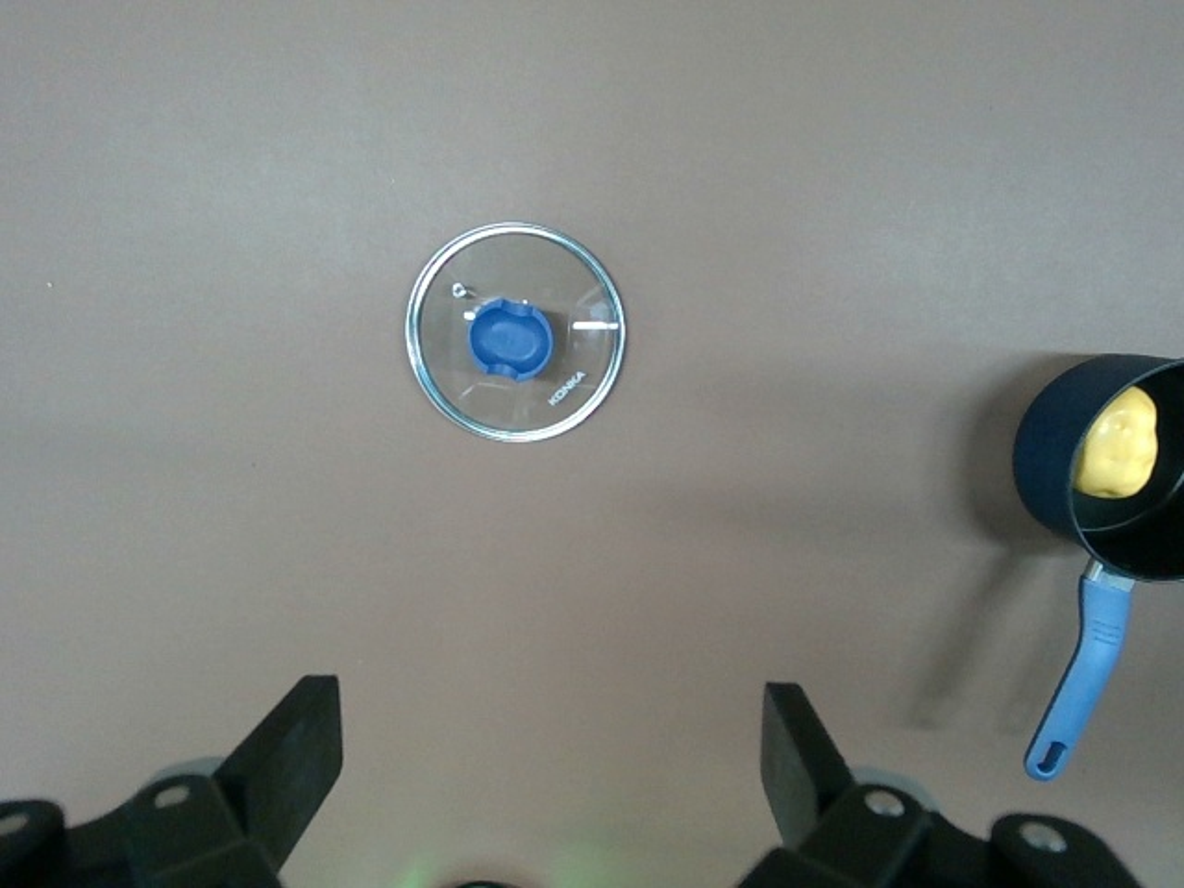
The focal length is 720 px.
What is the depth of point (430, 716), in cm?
64.8
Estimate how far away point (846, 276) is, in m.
0.566
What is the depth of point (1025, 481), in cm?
58.4
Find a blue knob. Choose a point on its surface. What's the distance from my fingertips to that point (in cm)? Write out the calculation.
Where the fingertips would meet: pixel (552, 723), depth ≈ 16.4 cm
Blue knob: pixel (511, 343), depth ≈ 52.1 cm
Ahead = object depth - fingertip depth = 52.1 - 16.4 = 35.7 cm
Right of the fingertips ≈ -5.2 cm
Down from the fingertips ≈ -14.1 cm
Straight-line distance = √(ahead² + right² + down²) = √(35.7² + (-5.2)² + (-14.1)²) = 38.7 cm
